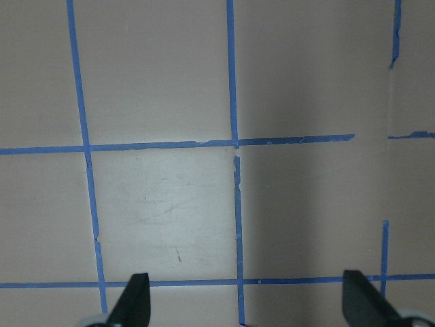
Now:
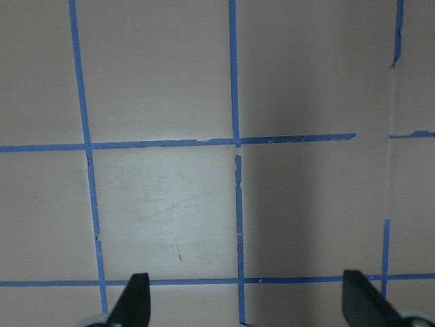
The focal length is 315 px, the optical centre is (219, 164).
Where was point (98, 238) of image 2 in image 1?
[97, 240]
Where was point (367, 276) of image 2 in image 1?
[366, 277]
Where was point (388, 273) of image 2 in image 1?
[387, 273]
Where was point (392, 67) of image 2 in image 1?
[390, 67]
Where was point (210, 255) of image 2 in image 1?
[209, 256]
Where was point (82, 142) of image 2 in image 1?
[81, 144]
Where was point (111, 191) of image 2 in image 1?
[110, 193]
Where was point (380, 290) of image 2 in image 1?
[379, 290]
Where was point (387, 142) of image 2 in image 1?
[385, 143]
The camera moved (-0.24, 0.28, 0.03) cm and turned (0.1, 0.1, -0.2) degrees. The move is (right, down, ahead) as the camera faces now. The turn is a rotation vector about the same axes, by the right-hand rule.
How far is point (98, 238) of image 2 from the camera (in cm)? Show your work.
In image 1: (97, 240)
Lens distortion: small
Corrected for the turn = (97, 240) rotated by (-0.1, -0.1, 0.2) degrees = (96, 240)
Shift in x = 96 - 98 = -2 px, too small to triangulate
Estimated depth ≈ 53.5 cm
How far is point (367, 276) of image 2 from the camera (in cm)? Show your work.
In image 1: (366, 277)
Lens distortion: small
Corrected for the turn = (366, 277) rotated by (-0.1, -0.1, 0.2) degrees = (365, 278)
Shift in x = 365 - 367 = -2 px, too small to triangulate
Estimated depth ≈ 53.2 cm
